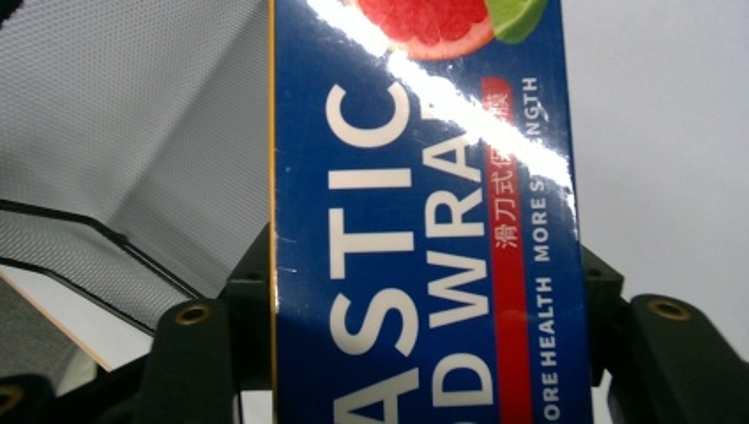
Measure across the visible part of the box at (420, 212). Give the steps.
Actual size ≈ 5.4 cm
Opposite edges: (272, 212), (574, 212)
Apparent size = 574 - 272 = 302 px
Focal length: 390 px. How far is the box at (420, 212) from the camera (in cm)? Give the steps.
Depth = focal length × actual size / apparent size = 390 × 5.4 / 302 = 7.0 cm
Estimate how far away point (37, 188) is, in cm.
33.9
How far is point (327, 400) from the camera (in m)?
0.066
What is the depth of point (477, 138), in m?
0.068
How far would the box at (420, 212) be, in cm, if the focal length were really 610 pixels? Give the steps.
Depth = focal length × actual size / apparent size = 610 × 5.4 / 302 = 10.9 cm
